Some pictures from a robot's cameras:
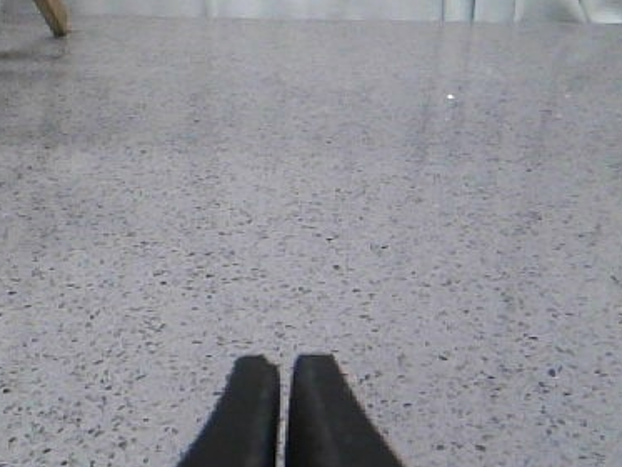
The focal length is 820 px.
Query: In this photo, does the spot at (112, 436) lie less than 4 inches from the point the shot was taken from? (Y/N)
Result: N
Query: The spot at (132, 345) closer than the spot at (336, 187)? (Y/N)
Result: Y
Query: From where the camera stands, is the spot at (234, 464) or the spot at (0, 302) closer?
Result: the spot at (234, 464)
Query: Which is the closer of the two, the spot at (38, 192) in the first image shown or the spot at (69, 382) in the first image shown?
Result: the spot at (69, 382) in the first image shown
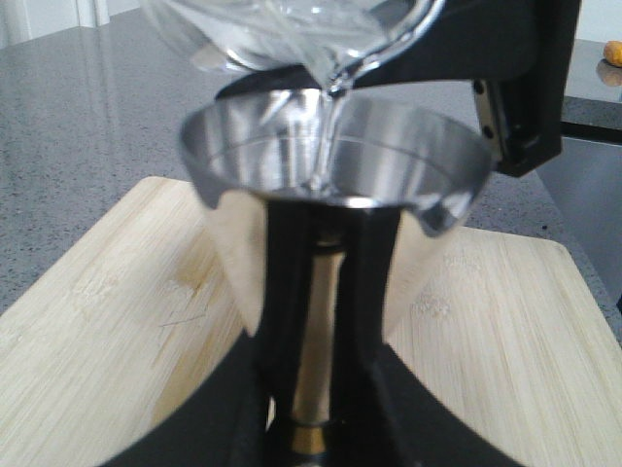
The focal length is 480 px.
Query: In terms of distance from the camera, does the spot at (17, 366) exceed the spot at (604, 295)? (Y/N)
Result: N
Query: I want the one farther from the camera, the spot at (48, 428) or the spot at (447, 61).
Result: the spot at (48, 428)
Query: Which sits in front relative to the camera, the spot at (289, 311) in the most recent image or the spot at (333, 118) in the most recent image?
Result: the spot at (289, 311) in the most recent image
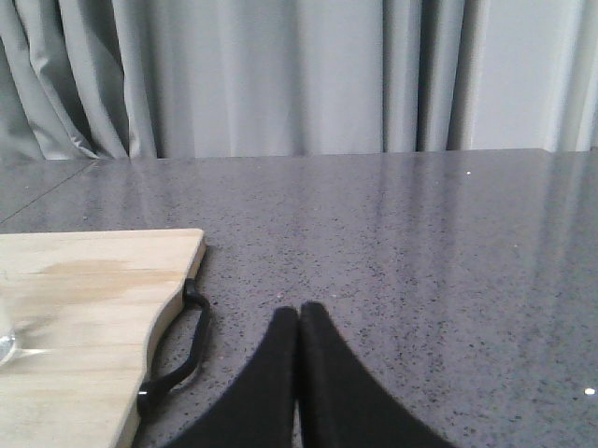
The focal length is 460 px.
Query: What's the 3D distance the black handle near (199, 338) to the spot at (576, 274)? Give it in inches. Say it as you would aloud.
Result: eleven inches
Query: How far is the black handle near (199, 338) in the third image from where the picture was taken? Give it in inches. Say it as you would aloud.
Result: ten inches
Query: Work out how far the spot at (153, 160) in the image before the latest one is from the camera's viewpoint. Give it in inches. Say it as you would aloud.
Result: fifteen inches
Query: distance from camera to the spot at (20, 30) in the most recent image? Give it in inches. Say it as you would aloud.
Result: twenty-four inches
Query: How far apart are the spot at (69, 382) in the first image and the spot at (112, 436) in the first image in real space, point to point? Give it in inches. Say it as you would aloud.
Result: one inch
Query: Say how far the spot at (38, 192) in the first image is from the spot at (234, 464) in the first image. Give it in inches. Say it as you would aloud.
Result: twelve inches
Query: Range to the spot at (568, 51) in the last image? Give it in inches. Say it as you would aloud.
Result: twenty-five inches
